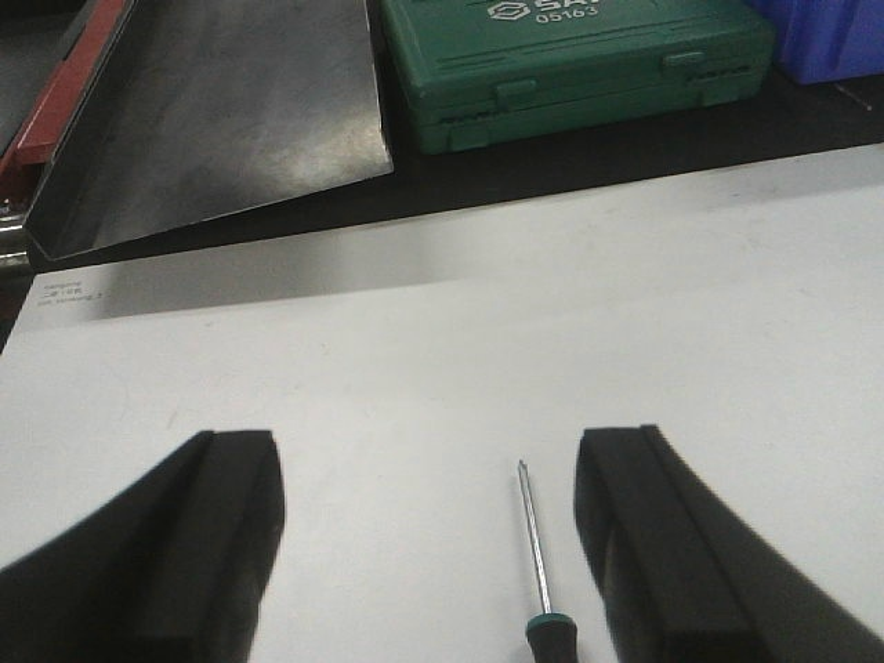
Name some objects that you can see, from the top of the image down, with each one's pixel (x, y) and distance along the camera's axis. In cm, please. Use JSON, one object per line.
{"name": "blue plastic box", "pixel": [818, 40], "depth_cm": 64.4}
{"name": "green plastic toolbox", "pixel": [473, 73], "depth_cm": 61.3}
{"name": "gray metal tray", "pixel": [195, 111], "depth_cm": 71.4}
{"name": "red metal bar", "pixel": [36, 140], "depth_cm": 75.4}

